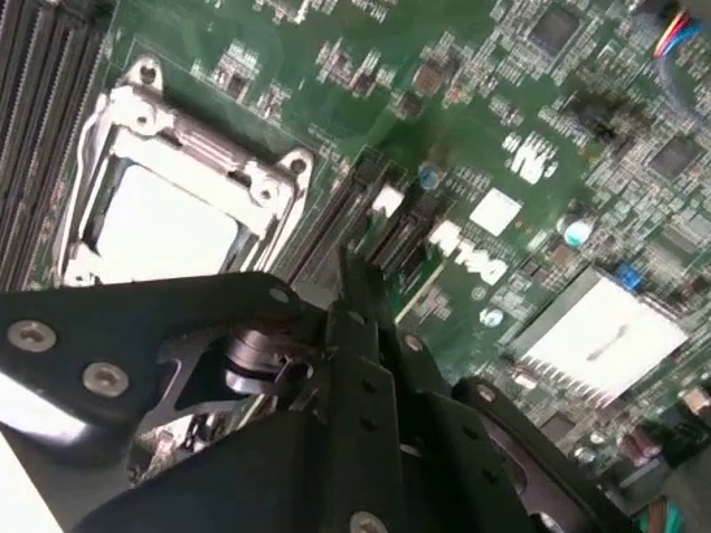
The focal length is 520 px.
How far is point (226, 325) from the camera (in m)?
0.105
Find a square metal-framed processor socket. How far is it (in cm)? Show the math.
Location: (169, 202)
Edge pixels: (77, 152), (269, 267)
Size in the image = √((269 - 77)² + (267 - 152)²) = 224 px
Real size ≈ 7.7 cm
Depth = focal length · real size / size in the image = 520 · 7.7 / 224 = 17.9 cm
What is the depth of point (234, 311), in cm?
10.7
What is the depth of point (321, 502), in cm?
6.7
